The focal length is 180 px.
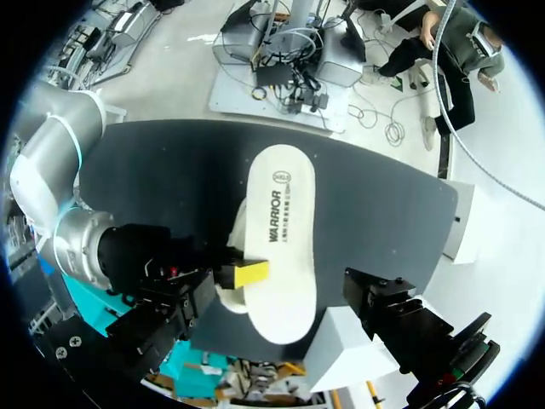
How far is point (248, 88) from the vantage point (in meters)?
0.84

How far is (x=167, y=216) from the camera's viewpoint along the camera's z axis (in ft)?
1.08

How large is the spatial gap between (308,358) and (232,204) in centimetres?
52.1

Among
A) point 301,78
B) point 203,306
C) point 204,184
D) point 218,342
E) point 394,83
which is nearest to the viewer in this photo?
point 203,306

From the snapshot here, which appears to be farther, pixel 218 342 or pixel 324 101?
pixel 324 101

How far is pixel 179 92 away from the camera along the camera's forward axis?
868 mm

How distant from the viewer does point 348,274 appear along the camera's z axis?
0.10 meters

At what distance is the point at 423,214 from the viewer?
0.35m

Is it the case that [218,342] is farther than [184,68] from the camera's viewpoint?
No

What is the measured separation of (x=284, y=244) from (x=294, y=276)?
39 mm

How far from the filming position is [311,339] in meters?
0.43

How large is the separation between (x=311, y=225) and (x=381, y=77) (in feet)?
4.42

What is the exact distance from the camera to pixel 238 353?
0.44 m

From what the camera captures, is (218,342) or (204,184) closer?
(204,184)

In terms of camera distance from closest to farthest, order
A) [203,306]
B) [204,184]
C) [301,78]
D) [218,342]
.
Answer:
1. [203,306]
2. [204,184]
3. [218,342]
4. [301,78]

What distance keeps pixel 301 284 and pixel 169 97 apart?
1309 millimetres

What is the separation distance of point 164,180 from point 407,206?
0.54 m

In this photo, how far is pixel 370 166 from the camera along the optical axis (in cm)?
32.4

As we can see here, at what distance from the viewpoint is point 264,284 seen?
0.18 meters

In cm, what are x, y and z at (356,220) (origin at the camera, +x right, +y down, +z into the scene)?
(16.3, 2.3, 34.7)

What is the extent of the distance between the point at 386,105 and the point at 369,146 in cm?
38.9

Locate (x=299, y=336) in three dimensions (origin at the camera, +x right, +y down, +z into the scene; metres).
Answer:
(0.030, 0.173, 0.199)

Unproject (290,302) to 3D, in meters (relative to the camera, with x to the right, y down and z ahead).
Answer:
(0.016, 0.107, 0.189)
